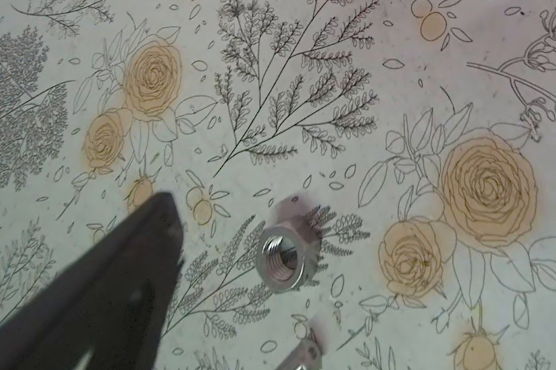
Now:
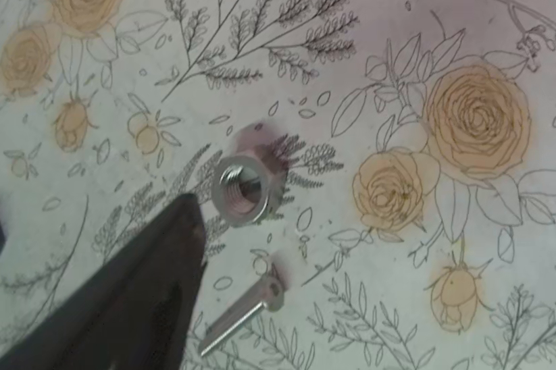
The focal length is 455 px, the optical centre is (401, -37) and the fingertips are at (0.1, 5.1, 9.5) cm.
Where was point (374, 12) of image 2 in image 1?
[391, 90]
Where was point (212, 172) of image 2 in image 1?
[257, 241]
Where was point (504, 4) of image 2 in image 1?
[506, 78]
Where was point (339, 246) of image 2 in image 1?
[369, 311]
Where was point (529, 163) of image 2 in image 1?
[538, 230]
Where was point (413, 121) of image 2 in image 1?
[429, 191]
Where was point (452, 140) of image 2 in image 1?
[466, 209]
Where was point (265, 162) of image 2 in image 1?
[300, 232]
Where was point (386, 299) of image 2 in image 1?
[412, 364]
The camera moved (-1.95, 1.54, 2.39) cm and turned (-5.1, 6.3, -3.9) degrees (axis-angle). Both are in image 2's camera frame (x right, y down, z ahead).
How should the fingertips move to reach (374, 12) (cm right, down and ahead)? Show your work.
Match in image 1: (391, 90)
Lens distortion: small
Without the rotation = (391, 90) rotated by (5.1, -6.3, 3.9) degrees = (334, 46)
Parallax in x = 334 − 374 = -40 px
Pixels from centre = 334 − 401 = -67 px
Depth = (focal length × move right − pixels from centre × move ahead) ÷ parallax = (455 × (-1.95) − (-67) × 2.39) ÷ (-40) = (-887.25 − (-160.13)) ÷ (-40) = -727.12 ÷ (-40) = 18.2 cm
Right of the camera ≈ -1.1 cm
Down from the camera ≈ 1.8 cm
Offset = (right, down, depth) − fingertips = (-1.1, 1.8, 18.2) − (0.1, 5.1, 9.5) = (-1.2, -3.3, 8.7) cm
Between the fingers? no
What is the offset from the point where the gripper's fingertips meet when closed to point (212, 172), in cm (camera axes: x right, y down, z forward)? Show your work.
Match in image 1: (257, 241)
Lens distortion: small
Without the rotation = (257, 241) rotated by (5.1, -6.3, 3.9) degrees = (191, 187)
Parallax in x = 191 − 212 = -21 px
Pixels from centre = 191 − 401 = -210 px
Depth = (focal length × move right − pixels from centre × move ahead) ÷ parallax = (455 × (-1.95) − (-210) × 2.39) ÷ (-21) = (-887.25 − (-501.9)) ÷ (-21) = -385.35 ÷ (-21) = 18.4 cm
Right of the camera ≈ -7.6 cm
Down from the camera ≈ 7.9 cm
Offset = (right, down, depth) − fingertips = (-7.6, 7.9, 18.4) − (0.1, 5.1, 9.5) = (-7.7, 2.8, 8.9) cm
Between the fingers? no
